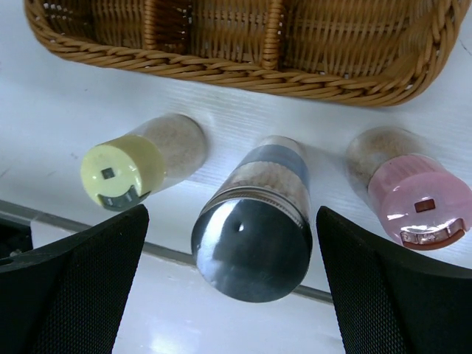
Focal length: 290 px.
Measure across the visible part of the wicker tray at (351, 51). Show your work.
Real span ≈ 27.0 cm
Opposite edges: (54, 53), (449, 53)
Apparent span = 449 - 54 = 395 px
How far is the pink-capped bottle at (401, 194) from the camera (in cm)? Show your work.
Real span ≈ 4.5 cm
Opposite edges: (378, 217), (436, 161)
Apparent span = √((436 - 378)² + (217 - 161)²) = 81 px
Depth = focal length · real span / apparent span = 290 · 4.5 / 81 = 16.1 cm
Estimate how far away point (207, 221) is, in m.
0.133
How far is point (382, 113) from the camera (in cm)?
23.9
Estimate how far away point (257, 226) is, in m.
0.128
